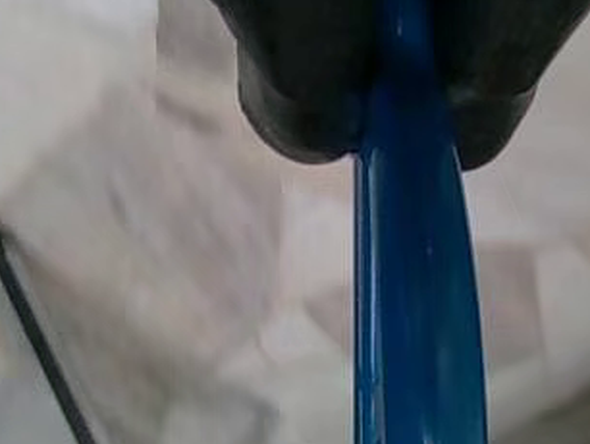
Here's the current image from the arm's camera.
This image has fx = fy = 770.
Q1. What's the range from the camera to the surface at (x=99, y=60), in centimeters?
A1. 72.2 cm

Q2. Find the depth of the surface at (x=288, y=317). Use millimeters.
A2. 917 mm

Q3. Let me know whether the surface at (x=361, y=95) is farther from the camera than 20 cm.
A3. no

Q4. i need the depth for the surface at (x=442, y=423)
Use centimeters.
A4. 6.6 cm

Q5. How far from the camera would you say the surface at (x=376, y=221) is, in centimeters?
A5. 7.0 cm

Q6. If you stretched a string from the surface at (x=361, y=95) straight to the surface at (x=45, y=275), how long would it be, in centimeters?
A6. 81.1 cm

